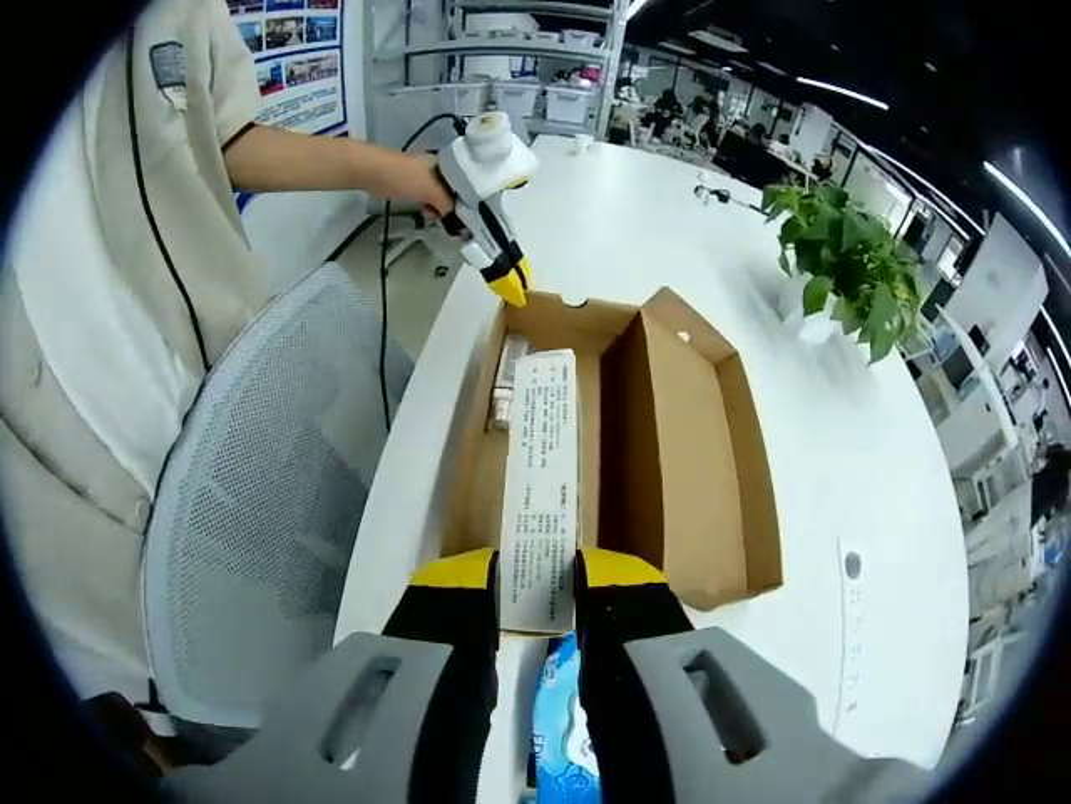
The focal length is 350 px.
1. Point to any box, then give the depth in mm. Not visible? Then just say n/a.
x=686, y=453, 294 mm
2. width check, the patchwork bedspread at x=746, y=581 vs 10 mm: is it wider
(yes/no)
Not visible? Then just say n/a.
n/a
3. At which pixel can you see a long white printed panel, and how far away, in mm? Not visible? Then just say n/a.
x=539, y=486, 125 mm
